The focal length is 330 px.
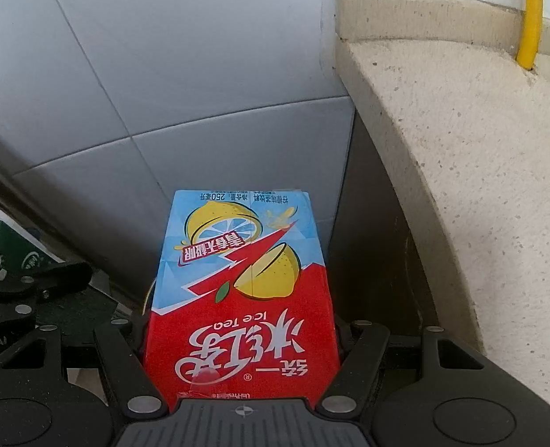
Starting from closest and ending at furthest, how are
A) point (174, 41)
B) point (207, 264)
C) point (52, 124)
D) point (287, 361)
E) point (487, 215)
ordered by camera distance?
point (287, 361), point (207, 264), point (487, 215), point (174, 41), point (52, 124)

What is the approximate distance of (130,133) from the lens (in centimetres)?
29.5

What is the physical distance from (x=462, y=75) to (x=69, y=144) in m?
0.367

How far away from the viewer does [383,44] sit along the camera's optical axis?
22.5 centimetres

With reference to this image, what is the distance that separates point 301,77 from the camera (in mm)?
277

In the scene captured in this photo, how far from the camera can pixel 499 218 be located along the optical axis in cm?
15.0

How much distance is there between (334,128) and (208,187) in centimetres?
16.7

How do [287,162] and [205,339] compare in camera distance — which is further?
[287,162]

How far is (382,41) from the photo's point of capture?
0.747ft

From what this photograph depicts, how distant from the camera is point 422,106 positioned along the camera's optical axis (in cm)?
19.0

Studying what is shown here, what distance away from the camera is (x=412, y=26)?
21.9cm

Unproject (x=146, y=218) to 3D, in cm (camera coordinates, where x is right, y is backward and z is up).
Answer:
(-17.6, -42.8, 0.7)

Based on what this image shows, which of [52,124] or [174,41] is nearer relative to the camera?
[174,41]

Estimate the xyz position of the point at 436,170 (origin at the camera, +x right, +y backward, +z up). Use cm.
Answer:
(9.0, -16.6, 2.9)

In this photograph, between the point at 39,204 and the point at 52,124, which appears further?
the point at 39,204

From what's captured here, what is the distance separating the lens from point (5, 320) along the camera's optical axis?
0.083 m

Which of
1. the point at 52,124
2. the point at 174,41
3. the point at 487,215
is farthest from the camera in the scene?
the point at 52,124

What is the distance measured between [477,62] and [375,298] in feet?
0.885

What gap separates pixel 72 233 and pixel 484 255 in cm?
47.9

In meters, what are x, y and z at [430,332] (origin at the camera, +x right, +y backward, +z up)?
(0.047, -0.086, -0.032)

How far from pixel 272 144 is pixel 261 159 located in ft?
0.082

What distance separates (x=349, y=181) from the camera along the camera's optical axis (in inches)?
15.28

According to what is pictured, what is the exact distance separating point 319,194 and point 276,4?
27.7 centimetres
